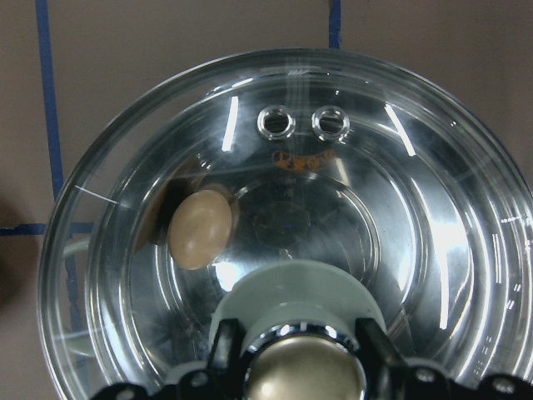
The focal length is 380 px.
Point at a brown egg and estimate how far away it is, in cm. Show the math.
Pixel: (201, 224)
Edges: (185, 268), (214, 191)
Size in pixels = √((214 - 185)² + (268 - 191)²) = 82 px
Physical size ≈ 5.9 cm
Depth = focal length · physical size / size in pixels = 380 · 5.9 / 82 = 27.3 cm
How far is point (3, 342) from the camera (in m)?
0.352
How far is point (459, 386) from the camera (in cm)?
10.9
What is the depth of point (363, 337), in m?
0.140
